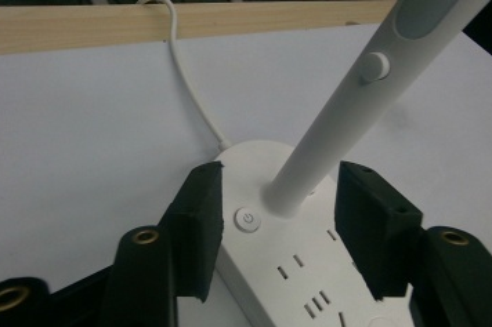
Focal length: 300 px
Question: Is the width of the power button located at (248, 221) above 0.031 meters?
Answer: No.

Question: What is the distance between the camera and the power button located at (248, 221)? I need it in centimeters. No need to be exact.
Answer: The camera is 18 centimeters from the power button located at (248, 221).

